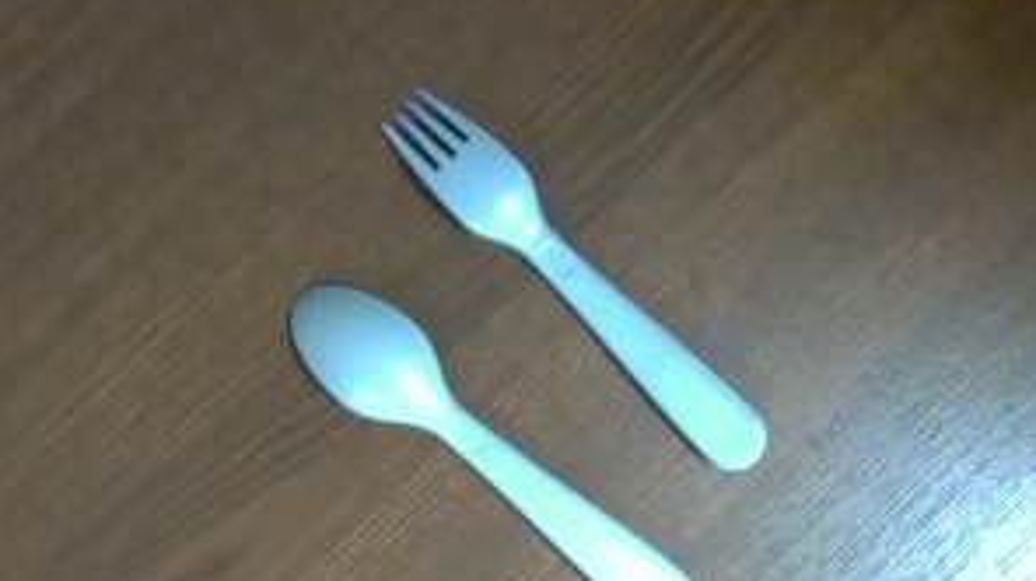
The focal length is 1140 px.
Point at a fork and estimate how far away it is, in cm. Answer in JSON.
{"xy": [453, 152], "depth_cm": 35.3}
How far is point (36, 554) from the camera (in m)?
0.356
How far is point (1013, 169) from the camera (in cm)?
38.0
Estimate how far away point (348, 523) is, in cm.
36.6
